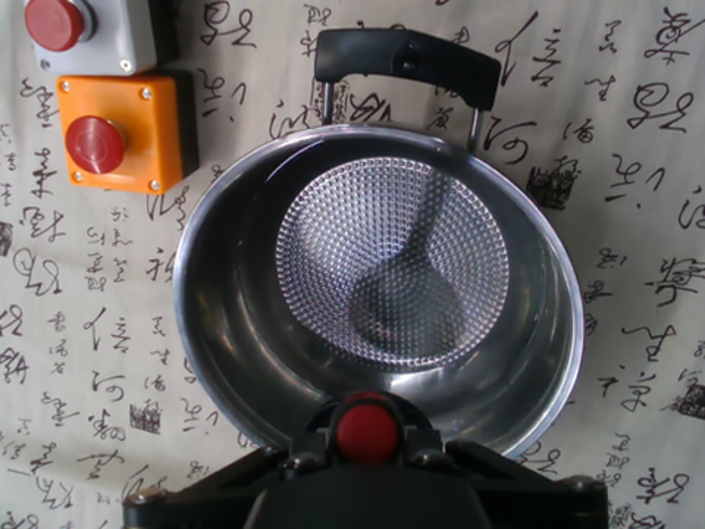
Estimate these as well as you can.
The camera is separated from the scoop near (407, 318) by 21.4 inches.
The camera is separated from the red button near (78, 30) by 16.3 inches.
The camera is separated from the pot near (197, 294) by 19.3 inches.
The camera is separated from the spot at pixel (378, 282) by 21.2 inches.
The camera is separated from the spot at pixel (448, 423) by 21.0 inches.
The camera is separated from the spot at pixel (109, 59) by 17.5 inches.
